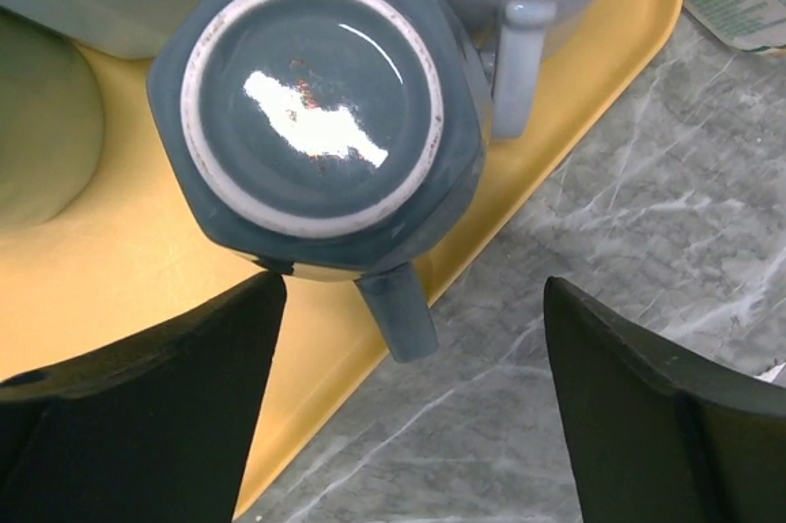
<question>Which side should I shove the yellow tray at [123, 261] from, right or left, so it slides out of the frame across the more distant side edge?</question>
<answer>Left.</answer>
<question>Should someone behind the camera, looking the same way, grab the yellow tray at [123, 261] with their right or left hand if they want to reach across their body?</question>
<answer>Right.</answer>
